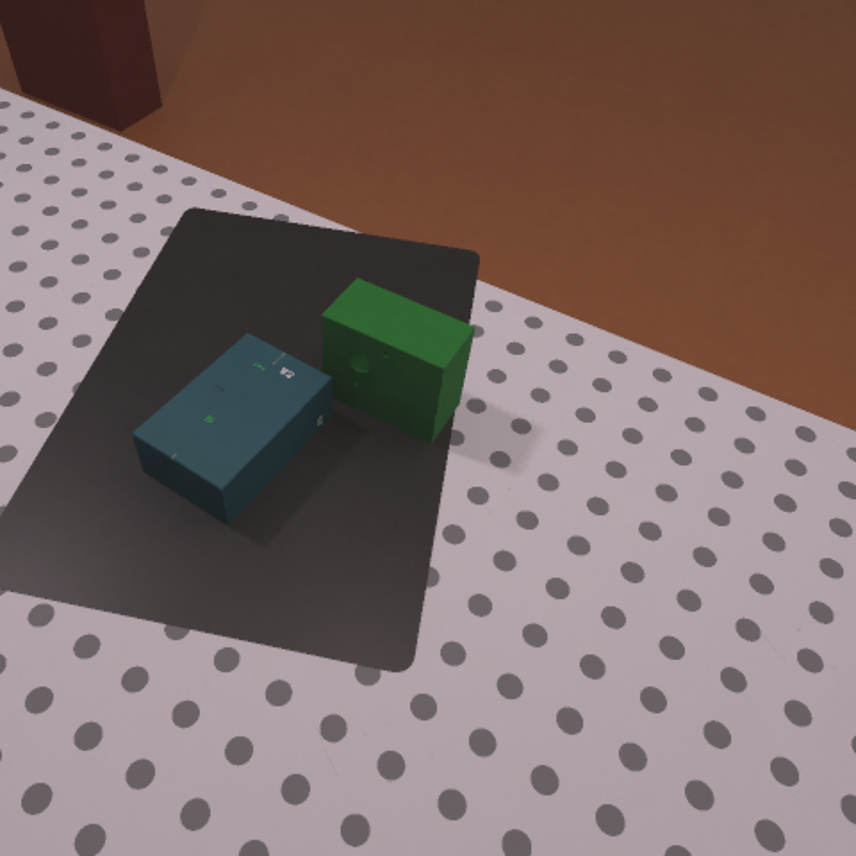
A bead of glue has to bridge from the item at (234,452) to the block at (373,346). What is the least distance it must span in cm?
1.6 cm
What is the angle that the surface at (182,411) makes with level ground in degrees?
0°
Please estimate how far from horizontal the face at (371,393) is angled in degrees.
90°
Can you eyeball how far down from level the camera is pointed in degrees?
50°
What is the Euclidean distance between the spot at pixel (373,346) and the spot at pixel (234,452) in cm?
12.7 cm
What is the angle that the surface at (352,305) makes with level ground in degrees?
0°
